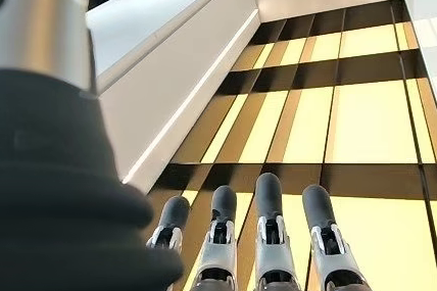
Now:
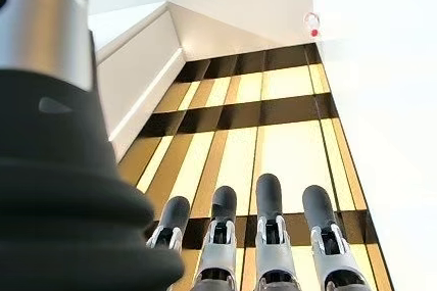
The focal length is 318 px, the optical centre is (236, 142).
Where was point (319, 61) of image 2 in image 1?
[406, 18]
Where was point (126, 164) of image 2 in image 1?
[204, 120]
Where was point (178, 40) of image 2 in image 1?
[255, 0]
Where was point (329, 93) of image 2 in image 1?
[417, 49]
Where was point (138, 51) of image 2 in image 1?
[218, 11]
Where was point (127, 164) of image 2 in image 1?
[205, 120]
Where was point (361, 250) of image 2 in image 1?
out of view
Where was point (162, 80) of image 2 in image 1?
[238, 41]
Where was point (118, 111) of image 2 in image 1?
[201, 68]
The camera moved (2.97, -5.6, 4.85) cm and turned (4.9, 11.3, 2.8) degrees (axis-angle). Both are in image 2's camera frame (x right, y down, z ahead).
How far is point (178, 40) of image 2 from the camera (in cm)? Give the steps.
Same point in image 1: (255, 0)
Lens distortion: small
With the camera's turn undone = (255, 0) rotated by (-4.9, -11.3, -2.8) degrees = (186, 31)
Parallax in y = 31 - 40 = -9 px, too small to triangulate
Depth by eye: about 176.5 cm
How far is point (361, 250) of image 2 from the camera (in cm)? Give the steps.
Same point in image 1: out of view, so can't triangulate
Depth by eye: about 66.8 cm
